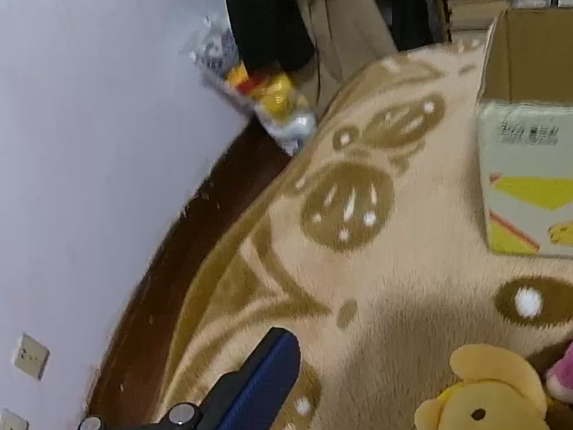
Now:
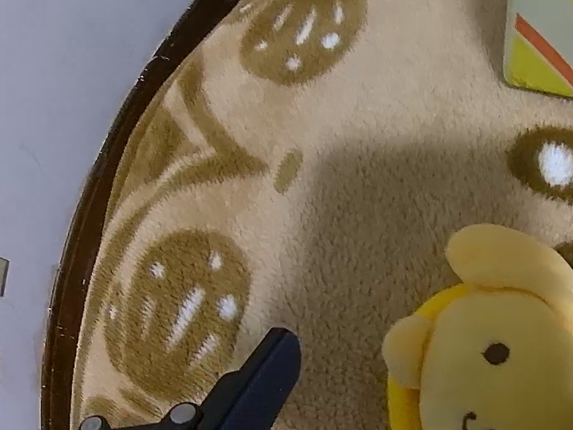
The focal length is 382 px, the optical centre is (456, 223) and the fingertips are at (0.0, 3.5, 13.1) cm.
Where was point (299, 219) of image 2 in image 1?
[357, 345]
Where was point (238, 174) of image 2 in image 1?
[308, 314]
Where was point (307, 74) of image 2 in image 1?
[354, 243]
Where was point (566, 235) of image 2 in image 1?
[535, 348]
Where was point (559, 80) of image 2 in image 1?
[524, 246]
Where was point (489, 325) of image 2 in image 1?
[474, 399]
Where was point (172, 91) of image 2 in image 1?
[247, 245]
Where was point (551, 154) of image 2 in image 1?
[523, 296]
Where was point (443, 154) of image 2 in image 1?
[452, 301]
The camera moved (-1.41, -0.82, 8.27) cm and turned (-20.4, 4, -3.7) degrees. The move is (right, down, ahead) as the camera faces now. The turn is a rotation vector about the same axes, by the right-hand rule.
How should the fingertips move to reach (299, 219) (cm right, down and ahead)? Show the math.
Match in image 1: (357, 345)
Lens distortion: small
Corrected for the turn = (357, 345) rotated by (20.4, -4, 3.7) degrees = (330, 199)
Parallax in x = 330 - 299 = 31 px
Pixels from centre = 330 - 456 = -126 px
Depth = (focal length * move right - pixels from centre * move ahead) / parallax = (382 * (-1.41) - (-126) * 8.27) / 31 = (-538.62 - (-1042.02)) / 31 = 503.4 / 31 = 16.2 cm
Right of the camera ~ -7.1 cm
Down from the camera ~ -0.2 cm
Offset = (right, down, depth) - fingertips = (-7.1, -0.2, 16.2) - (0.0, 3.5, 13.1) = (-7.1, -3.7, 3.1) cm
Would closing now pinch that exact spot? no
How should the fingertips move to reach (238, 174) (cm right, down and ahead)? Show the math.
Match in image 1: (308, 314)
Lens distortion: too large to triangulate
Estimated depth ~ 17.0 cm
Right of the camera ~ -11.0 cm
Down from the camera ~ -2.5 cm
Offset = (right, down, depth) - fingertips = (-11.0, -2.5, 17.0) - (0.0, 3.5, 13.1) = (-11.0, -6.0, 3.9) cm
Would closing now pinch that exact spot? no
